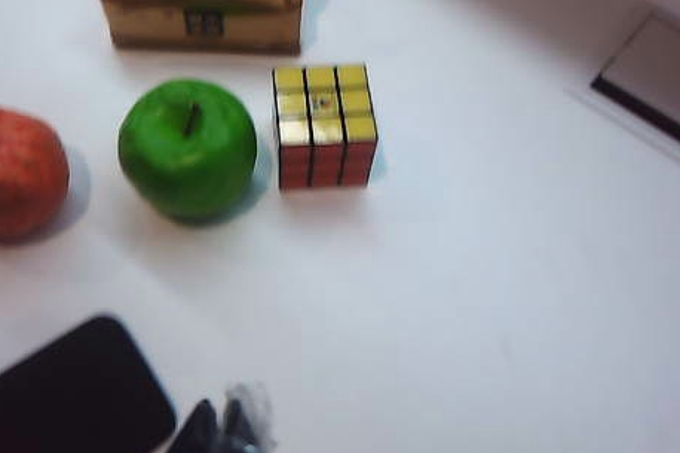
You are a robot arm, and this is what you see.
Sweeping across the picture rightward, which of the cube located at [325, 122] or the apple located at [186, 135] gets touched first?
the apple
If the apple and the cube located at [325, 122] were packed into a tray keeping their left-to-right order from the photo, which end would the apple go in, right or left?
left
